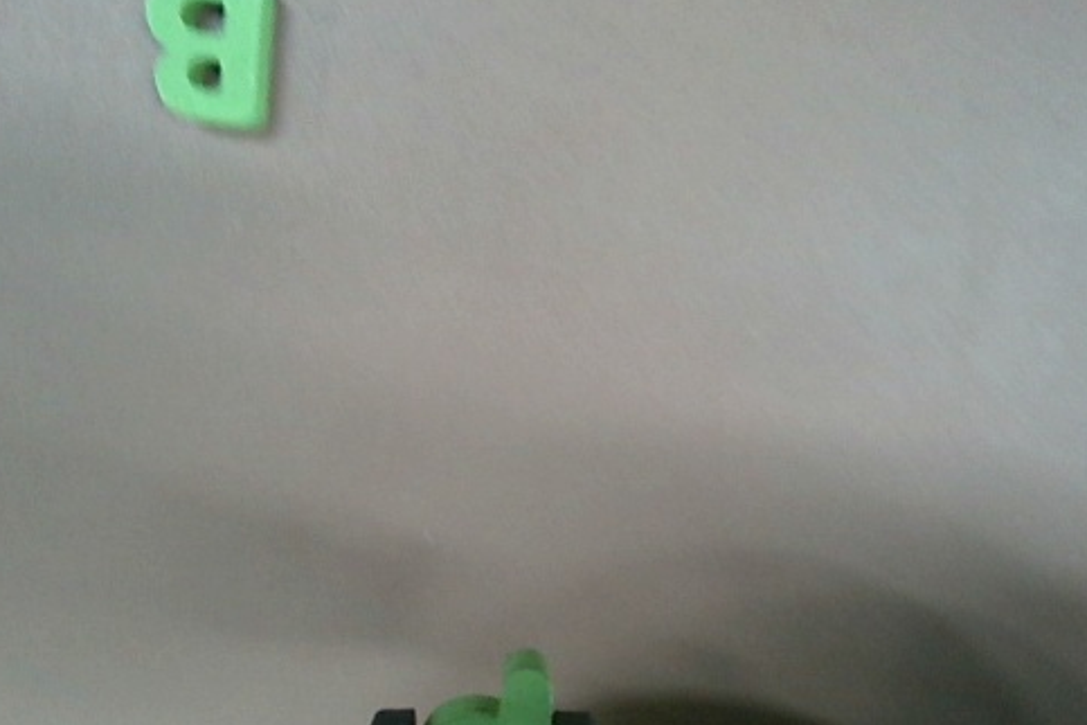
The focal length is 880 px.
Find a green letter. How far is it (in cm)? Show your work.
Position in the image: (210, 14)
Endpoints: (163, 47), (273, 47)
Apparent size = 273 - 163 = 110 px
Actual size ≈ 2.3 cm
Depth = focal length · actual size / apparent size = 880 · 2.3 / 110 = 18.4 cm
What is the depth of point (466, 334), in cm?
20.7
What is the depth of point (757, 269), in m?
0.203
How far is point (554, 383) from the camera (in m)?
0.210
